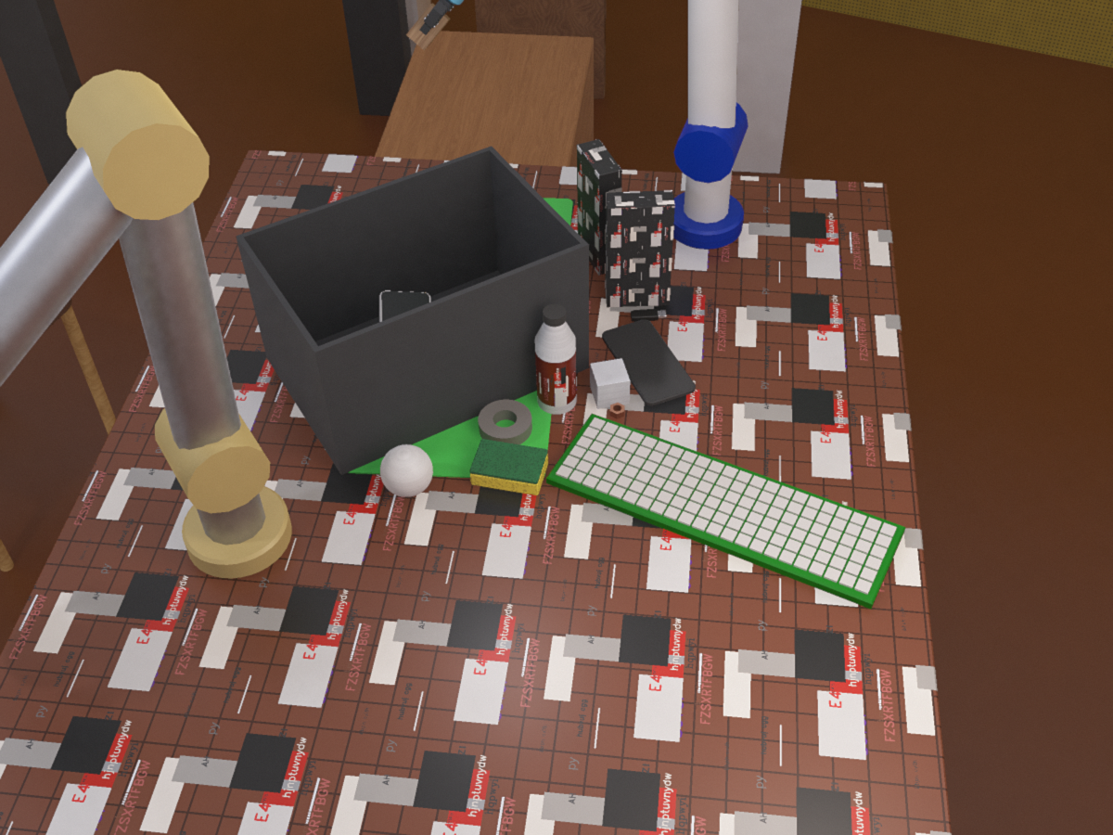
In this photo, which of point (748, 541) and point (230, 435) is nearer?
point (230, 435)

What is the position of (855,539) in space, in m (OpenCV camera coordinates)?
(0.365, 0.149, 1.554)

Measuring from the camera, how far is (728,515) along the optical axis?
158.8cm

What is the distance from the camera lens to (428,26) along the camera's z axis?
6.110 ft

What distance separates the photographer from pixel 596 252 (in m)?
1.911

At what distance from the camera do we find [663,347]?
1.810 meters

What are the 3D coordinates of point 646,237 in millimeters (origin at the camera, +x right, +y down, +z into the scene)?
(127, -252, 1791)

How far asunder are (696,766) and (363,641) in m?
0.410

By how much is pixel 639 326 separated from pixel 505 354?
0.819 ft

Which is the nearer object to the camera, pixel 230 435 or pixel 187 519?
pixel 230 435

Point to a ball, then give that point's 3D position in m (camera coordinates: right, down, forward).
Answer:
(406,470), at (-0.187, 0.066, 1.588)

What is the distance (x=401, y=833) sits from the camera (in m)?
1.322

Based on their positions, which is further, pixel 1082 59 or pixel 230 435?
pixel 1082 59

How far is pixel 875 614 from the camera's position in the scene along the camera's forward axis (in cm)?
149.8

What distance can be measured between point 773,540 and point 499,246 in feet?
2.073

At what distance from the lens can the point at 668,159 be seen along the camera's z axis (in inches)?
146.02

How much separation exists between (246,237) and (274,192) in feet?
1.510

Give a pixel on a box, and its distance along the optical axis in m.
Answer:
(594, 197), 1.849 m

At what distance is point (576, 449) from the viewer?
65.59 inches
